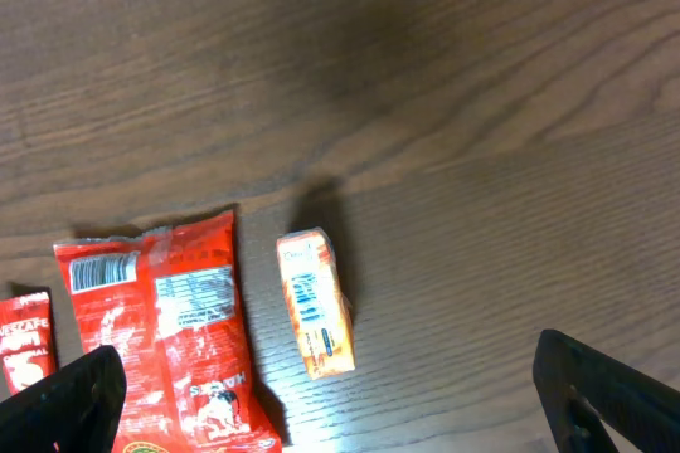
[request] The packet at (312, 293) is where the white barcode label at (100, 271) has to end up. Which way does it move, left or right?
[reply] Right
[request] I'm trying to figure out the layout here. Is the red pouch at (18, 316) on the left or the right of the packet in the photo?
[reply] Left
